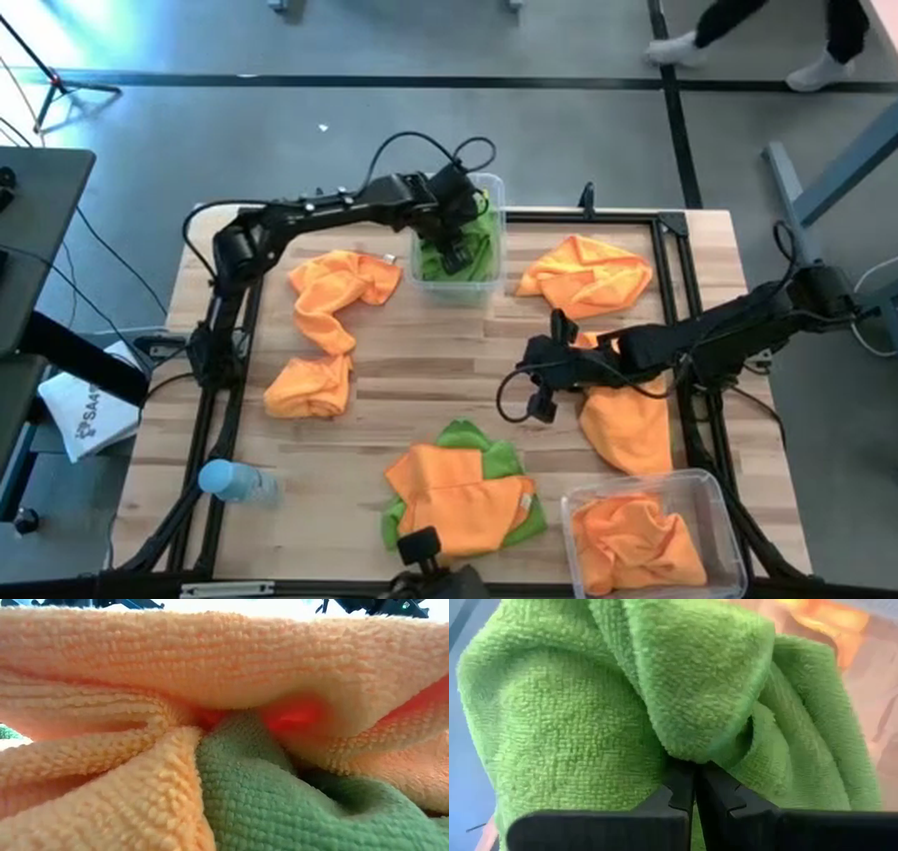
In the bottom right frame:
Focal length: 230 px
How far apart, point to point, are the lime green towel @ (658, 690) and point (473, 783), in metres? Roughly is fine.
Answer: Somewhere around 0.23m.
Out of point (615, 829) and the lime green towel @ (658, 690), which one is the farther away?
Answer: The farther one is the lime green towel @ (658, 690).
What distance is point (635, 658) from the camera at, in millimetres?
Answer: I'd estimate 80mm.
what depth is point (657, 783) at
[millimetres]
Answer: The camera is 94mm from point (657, 783).
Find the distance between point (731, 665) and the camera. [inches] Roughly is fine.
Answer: Its depth is about 3in.
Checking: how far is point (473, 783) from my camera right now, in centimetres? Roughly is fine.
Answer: Roughly 21cm.
